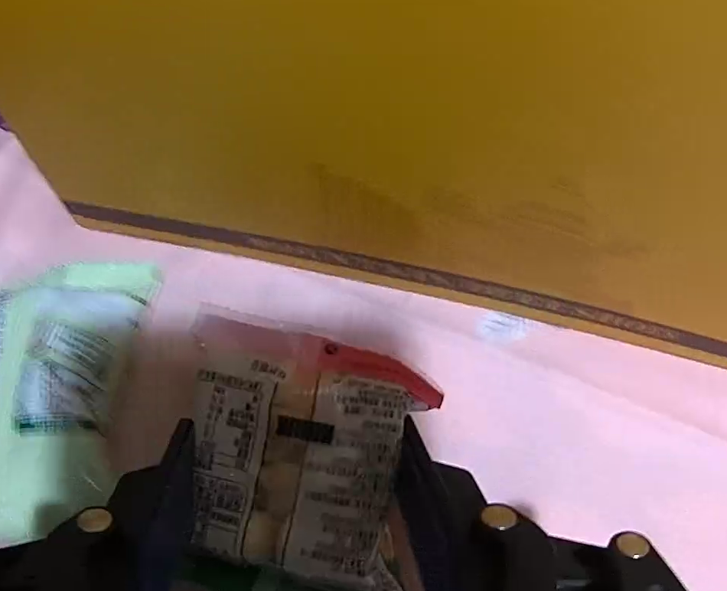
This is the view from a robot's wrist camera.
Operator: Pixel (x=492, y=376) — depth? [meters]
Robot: The depth is 0.136 m.
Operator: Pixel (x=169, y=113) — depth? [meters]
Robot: The depth is 0.105 m.
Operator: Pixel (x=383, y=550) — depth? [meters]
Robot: The depth is 0.101 m.
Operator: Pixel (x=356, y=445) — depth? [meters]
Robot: The depth is 0.105 m.
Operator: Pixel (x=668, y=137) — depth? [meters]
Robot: The depth is 0.074 m.
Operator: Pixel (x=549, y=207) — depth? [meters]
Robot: The depth is 0.101 m.
